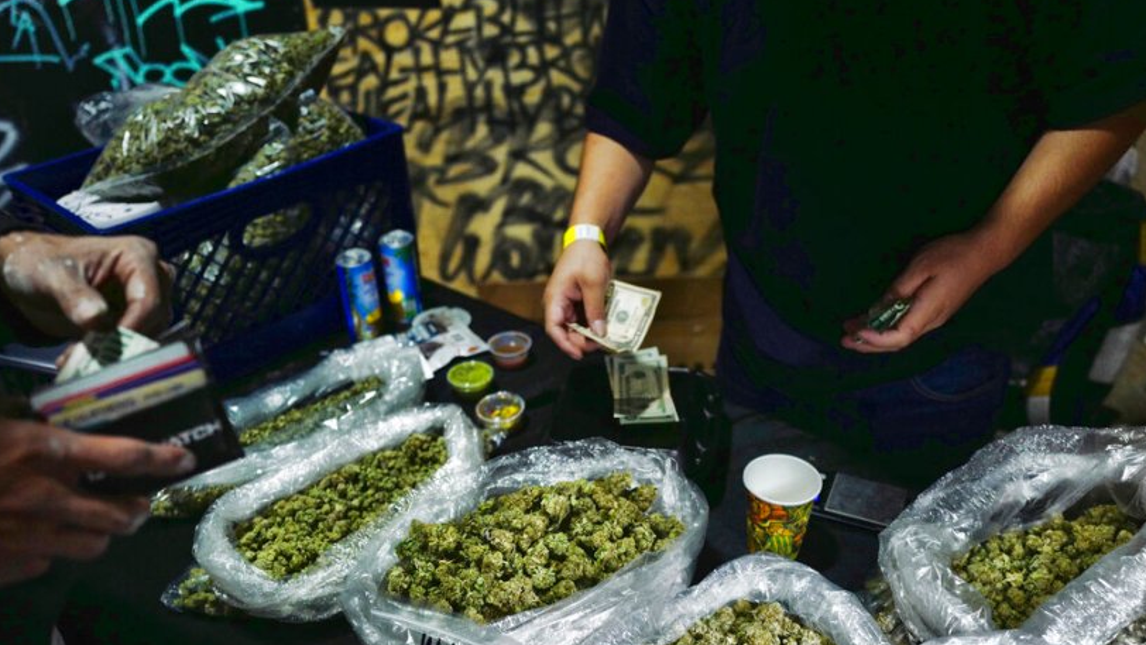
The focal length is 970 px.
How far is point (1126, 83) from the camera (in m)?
0.907
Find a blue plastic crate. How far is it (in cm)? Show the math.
Pixel: (240, 271)
Endpoints: (23, 218), (412, 229)
Apparent size = sqrt((412 - 23)^2 + (229 - 218)^2) = 389 px
True size ≈ 48.7 cm
Distance = focal length * true size / apparent size = 970 * 48.7 / 389 = 121.4 cm
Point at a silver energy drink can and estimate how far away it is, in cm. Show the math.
Pixel: (401, 275)
Endpoints: (397, 230), (405, 323)
Apparent size = sqrt((405 - 397)^2 + (323 - 230)^2) = 93 px
True size ≈ 12.4 cm
Distance = focal length * true size / apparent size = 970 * 12.4 / 93 = 129.3 cm
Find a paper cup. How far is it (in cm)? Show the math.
Pixel: (779, 503)
Endpoints: (774, 552), (785, 455)
Apparent size = sqrt((785 - 774)^2 + (552 - 455)^2) = 98 px
True size ≈ 9.0 cm
Distance = focal length * true size / apparent size = 970 * 9.0 / 98 = 89.1 cm
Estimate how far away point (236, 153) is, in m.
1.167
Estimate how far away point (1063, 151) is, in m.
0.952
